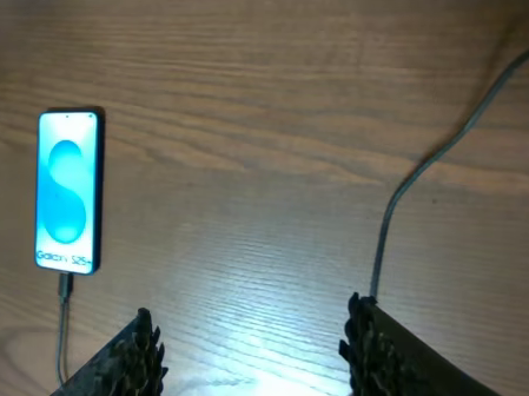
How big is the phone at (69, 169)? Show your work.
Real size ≈ 16.0 cm
Edge pixels: (67, 271), (71, 108)
Size in pixels = √((71 − 67)² + (271 − 108)²) = 163 px
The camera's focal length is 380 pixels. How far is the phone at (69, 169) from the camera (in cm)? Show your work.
Distance = focal length × real size ÷ size in pixels = 380 × 16.0 ÷ 163 = 37.3 cm
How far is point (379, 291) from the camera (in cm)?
29.6
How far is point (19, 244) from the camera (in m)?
0.41
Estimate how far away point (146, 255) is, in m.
0.36
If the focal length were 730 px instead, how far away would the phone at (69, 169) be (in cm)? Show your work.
Distance = focal length × real size ÷ size in pixels = 730 × 16.0 ÷ 163 = 71.7 cm
